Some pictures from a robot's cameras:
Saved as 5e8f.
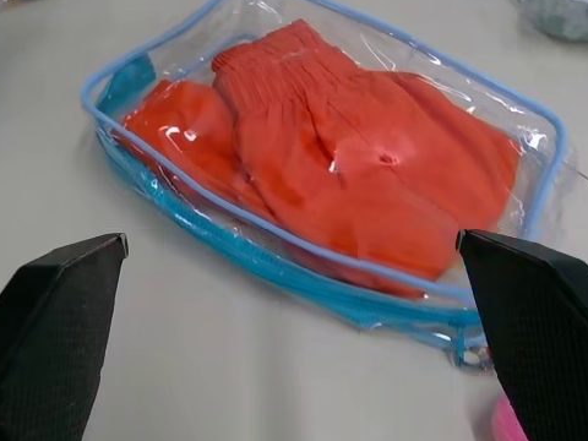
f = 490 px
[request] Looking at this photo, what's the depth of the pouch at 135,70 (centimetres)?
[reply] 27.3
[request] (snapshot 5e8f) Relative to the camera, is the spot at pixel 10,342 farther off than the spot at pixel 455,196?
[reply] no
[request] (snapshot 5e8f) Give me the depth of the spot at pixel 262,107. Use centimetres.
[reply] 27.1
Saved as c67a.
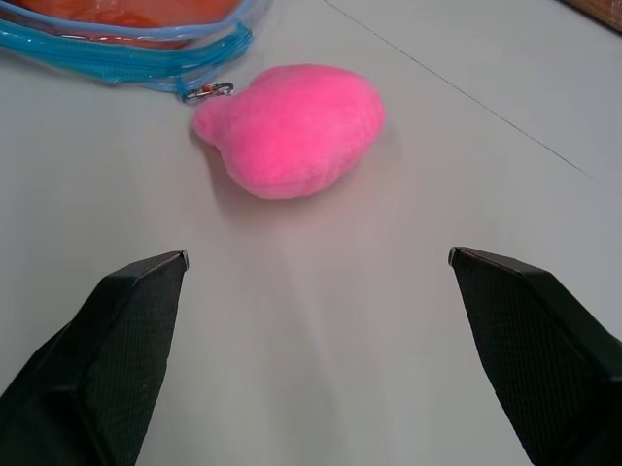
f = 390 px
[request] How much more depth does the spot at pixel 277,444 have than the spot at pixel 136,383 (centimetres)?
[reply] 9.2
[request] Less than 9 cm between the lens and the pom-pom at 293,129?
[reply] no
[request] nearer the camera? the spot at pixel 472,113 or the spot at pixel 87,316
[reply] spot at pixel 87,316
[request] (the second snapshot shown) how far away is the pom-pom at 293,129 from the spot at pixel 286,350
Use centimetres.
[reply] 10.6
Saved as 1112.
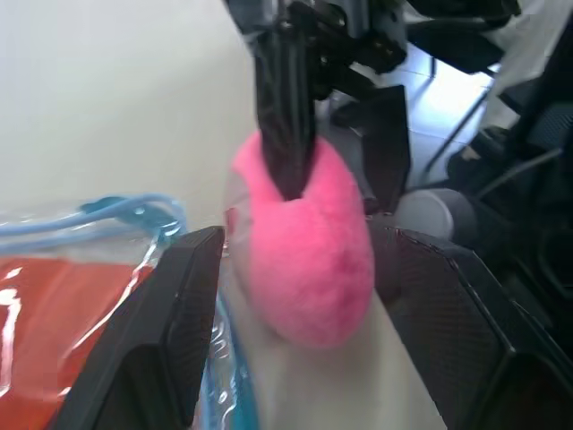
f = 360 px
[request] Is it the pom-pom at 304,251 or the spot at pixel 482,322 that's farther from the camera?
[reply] pom-pom at 304,251
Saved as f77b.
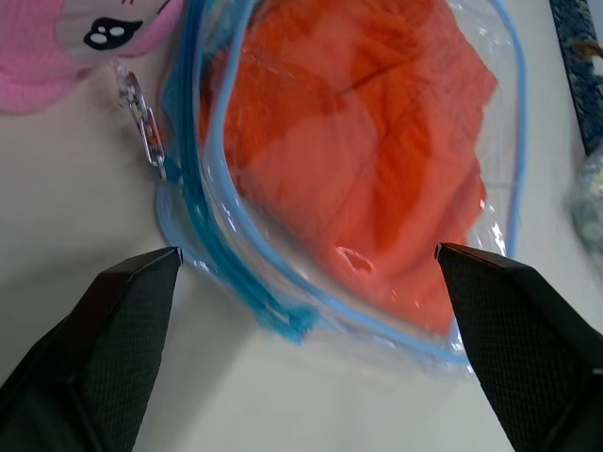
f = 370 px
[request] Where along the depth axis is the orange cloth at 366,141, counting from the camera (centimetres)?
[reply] 16.7
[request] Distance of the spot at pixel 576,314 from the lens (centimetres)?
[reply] 6.3
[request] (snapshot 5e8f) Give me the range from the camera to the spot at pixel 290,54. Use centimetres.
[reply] 29.8
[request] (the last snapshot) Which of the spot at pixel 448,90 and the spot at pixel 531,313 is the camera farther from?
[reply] spot at pixel 448,90
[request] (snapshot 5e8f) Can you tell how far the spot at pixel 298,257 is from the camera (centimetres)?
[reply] 23.4
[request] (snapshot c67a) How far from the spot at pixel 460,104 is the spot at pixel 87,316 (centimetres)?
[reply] 32.2
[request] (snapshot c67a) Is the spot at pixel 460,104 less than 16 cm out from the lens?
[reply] no
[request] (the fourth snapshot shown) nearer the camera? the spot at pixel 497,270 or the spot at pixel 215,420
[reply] spot at pixel 497,270
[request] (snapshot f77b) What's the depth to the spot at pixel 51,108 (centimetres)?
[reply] 11.3
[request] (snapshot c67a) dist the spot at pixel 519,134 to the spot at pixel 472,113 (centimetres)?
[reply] 4.1
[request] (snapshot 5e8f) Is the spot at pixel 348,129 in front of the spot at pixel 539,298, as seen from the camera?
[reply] no
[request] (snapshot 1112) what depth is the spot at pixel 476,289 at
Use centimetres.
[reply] 6.6
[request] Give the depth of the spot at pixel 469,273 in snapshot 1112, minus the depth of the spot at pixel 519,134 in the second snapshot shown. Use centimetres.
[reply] -24.0
